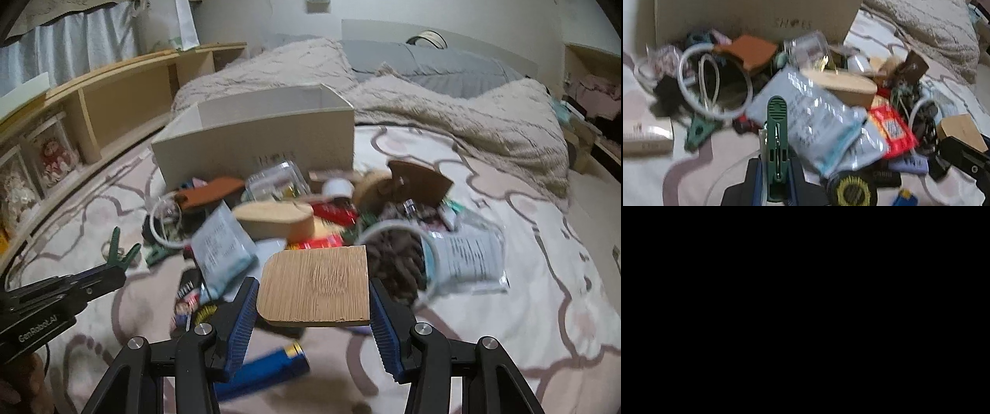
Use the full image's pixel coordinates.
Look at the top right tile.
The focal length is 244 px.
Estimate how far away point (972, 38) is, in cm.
52.2
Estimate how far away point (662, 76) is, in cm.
20.2
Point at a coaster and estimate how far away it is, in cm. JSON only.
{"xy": [963, 128], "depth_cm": 16.1}
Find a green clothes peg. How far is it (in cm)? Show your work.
Location: (776, 137)
Edge pixels: (775, 96), (775, 202)
Apparent size = 202 − 96 = 106 px
Actual size ≈ 5.4 cm
Depth = focal length × actual size / apparent size = 244 × 5.4 / 106 = 12.4 cm
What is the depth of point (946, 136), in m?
0.151
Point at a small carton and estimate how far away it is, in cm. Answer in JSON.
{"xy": [638, 141], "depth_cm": 15.7}
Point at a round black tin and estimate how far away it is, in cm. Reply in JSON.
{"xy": [852, 195], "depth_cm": 17.6}
